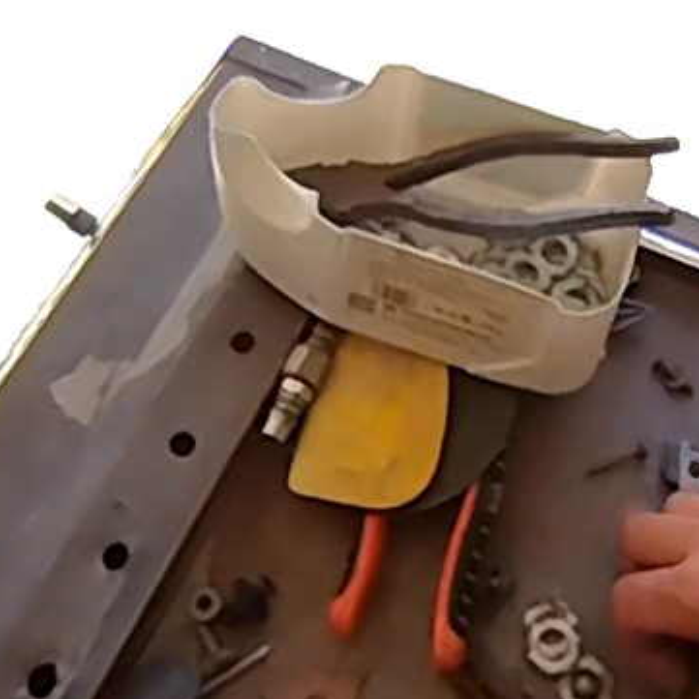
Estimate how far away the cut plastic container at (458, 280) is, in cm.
47.2
